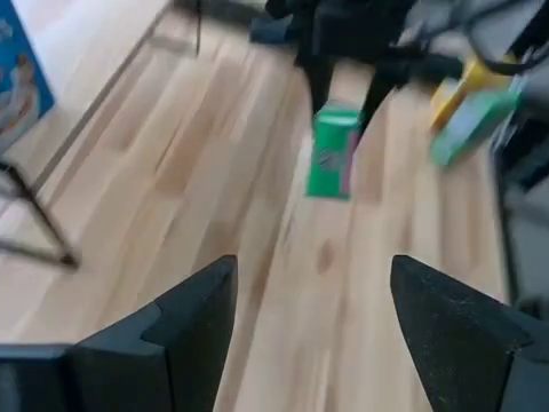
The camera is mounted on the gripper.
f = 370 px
depth at point <455, 129>: 55.1cm
depth at point <324, 38>: 28.4cm
depth at point <498, 95>: 50.8cm
depth at point <507, 104>: 50.4cm
depth at point <289, 42>: 32.6cm
depth at point <544, 341>: 5.9cm
range to point <508, 25>: 59.6cm
